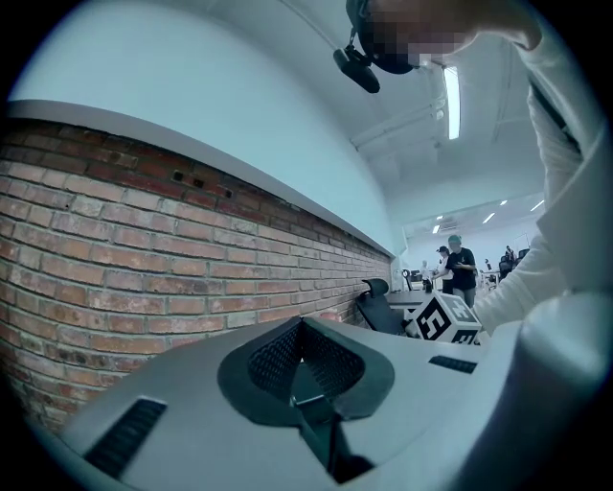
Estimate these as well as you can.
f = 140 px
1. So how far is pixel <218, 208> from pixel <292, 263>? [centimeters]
42
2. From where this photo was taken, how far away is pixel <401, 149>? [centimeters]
204
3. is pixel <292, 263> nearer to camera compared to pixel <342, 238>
Yep
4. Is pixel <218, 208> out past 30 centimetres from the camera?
Yep
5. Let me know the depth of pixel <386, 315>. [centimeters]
109
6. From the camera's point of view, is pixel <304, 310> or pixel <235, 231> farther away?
pixel <304, 310>
